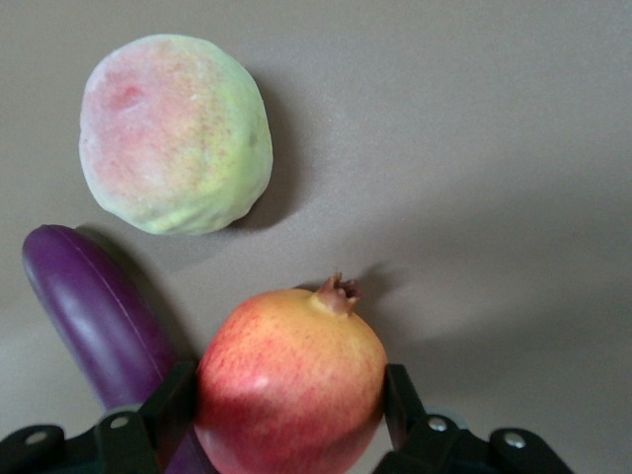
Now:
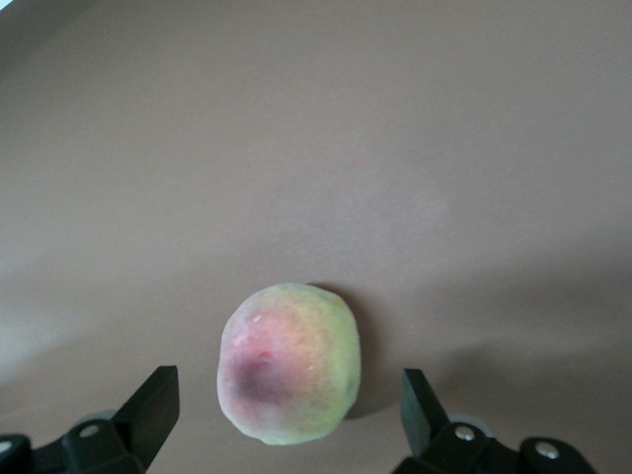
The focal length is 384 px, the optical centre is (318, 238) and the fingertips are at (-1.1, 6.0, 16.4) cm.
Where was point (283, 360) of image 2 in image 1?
[156, 92]
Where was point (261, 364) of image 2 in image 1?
[127, 103]
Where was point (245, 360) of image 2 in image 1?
[105, 104]
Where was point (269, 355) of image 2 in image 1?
[136, 89]
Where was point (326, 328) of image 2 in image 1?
[211, 59]
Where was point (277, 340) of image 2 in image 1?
[146, 69]
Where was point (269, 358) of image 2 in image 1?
[136, 94]
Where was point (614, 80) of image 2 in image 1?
out of view
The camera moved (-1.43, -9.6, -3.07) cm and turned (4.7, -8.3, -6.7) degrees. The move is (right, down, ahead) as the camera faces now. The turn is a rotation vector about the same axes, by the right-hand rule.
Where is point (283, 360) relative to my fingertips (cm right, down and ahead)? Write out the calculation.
Match in image 1: (156, 92)
Lens distortion: small
Without the rotation = (156, 92) rotated by (-4.7, 8.3, 6.7) degrees = (236, 119)
Parallax in y = 119 − 360 = -241 px
Pixels from centre = 119 − 238 = -119 px
Depth = (focal length × move down − pixels from centre × move ahead) ÷ parallax = (384 × (-9.6) − (-119) × (-3.07)) ÷ (-241) = (-3686.4 − 365.33) ÷ (-241) = -4051.73 ÷ (-241) = 16.8 cm
Right of the camera = (x − centre x) × depth ÷ focal length = (283 − 318) × 16.8 ÷ 384 = -1.5 cm
Down from the camera = (y − centre y) × depth ÷ focal length = (360 − 238) × 16.8 ÷ 384 = 5.3 cm
Offset = (right, down, depth) − fingertips = (-1.5, 5.3, 16.8) − (-1.1, 6.0, 16.4) = (-0.4, -0.7, 0.4) cm
Between the fingers? yes
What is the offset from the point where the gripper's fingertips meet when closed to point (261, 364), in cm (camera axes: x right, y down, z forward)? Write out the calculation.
Match in image 1: (127, 103)
Lens distortion: small
Without the rotation = (127, 103) rotated by (-4.7, 8.3, 6.7) degrees = (209, 127)
Parallax in y = 127 − 364 = -237 px
Pixels from centre = 127 − 238 = -111 px
Depth = (focal length × move down − pixels from centre × move ahead) ÷ parallax = (384 × (-9.6) − (-111) × (-3.07)) ÷ (-237) = (-3686.4 − 340.77) ÷ (-237) = -4027.17 ÷ (-237) = 17.0 cm
Right of the camera = (x − centre x) × depth ÷ focal length = (261 − 318) × 17.0 ÷ 384 = -2.5 cm
Down from the camera = (y − centre y) × depth ÷ focal length = (364 − 238) × 17.0 ÷ 384 = 5.6 cm
Offset = (right, down, depth) − fingertips = (-2.5, 5.6, 17.0) − (-1.1, 6.0, 16.4) = (-1.4, -0.4, 0.6) cm
Between the fingers? maybe
